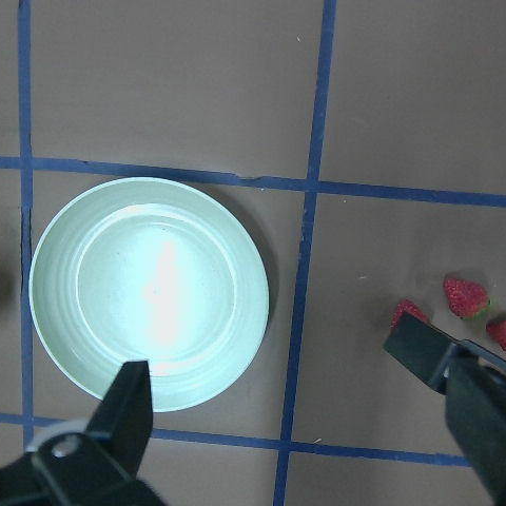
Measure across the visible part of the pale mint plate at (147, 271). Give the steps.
Real size ≈ 19.5 cm
Edge pixels: (31, 266), (266, 319)
Apparent size = √((266 - 31)² + (319 - 266)²) = 241 px
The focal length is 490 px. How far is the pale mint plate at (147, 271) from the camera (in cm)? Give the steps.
Distance from the camera = focal length × real size / apparent size = 490 × 19.5 / 241 = 39.6 cm
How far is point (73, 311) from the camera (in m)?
0.42
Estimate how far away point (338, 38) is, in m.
0.38
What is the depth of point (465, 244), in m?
0.41
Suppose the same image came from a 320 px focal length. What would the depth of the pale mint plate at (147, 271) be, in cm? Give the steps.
Distance from the camera = focal length × real size / apparent size = 320 × 19.5 / 241 = 25.9 cm
